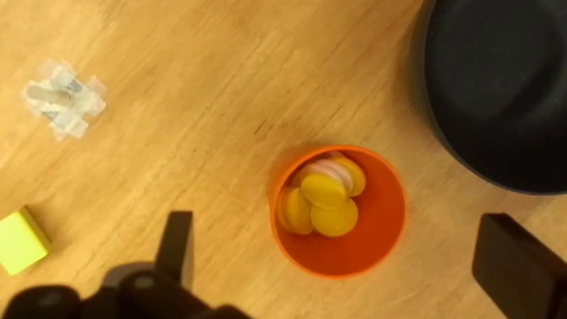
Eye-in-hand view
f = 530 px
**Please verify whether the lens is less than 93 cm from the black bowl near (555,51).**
Yes

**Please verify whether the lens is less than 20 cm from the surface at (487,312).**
No

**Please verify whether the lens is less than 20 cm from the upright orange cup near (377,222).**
No

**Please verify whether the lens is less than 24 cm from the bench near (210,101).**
No

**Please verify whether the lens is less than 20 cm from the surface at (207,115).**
No

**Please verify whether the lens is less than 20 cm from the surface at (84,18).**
No

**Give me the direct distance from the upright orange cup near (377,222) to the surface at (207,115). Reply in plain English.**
~13.2 cm

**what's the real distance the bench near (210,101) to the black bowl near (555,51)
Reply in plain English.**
Looks like 24.1 cm.

